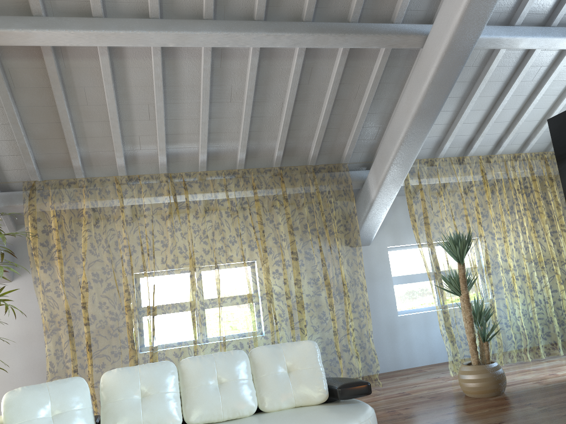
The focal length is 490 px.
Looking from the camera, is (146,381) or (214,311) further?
(214,311)

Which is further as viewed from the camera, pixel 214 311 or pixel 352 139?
pixel 214 311

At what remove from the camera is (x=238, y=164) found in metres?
5.50

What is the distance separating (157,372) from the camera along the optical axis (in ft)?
10.3

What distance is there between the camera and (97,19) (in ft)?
12.4

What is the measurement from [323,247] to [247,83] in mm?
6875

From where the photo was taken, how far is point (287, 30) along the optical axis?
4087 millimetres

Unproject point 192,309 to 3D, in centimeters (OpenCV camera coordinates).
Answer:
(-275, 296, 1485)

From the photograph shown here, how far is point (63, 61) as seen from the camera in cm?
412

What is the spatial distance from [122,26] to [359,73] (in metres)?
2.30

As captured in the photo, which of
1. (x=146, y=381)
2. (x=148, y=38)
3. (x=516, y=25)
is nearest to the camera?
(x=146, y=381)

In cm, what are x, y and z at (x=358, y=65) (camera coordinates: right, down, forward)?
(74, -144, 482)

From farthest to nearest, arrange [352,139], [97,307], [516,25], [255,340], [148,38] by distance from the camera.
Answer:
1. [255,340]
2. [97,307]
3. [352,139]
4. [516,25]
5. [148,38]

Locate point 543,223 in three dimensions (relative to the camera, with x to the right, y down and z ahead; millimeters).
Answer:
(9028, 393, 17015)

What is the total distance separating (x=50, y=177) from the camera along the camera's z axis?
5.14 meters

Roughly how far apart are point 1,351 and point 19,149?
2291 millimetres

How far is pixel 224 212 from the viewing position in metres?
11.3

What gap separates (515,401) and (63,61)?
4.80 metres

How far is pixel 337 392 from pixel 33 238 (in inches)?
607

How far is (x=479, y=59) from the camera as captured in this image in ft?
16.7

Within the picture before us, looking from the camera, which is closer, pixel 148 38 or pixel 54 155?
pixel 148 38

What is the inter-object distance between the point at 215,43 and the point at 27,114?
1899 mm

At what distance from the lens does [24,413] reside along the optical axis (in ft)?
9.15
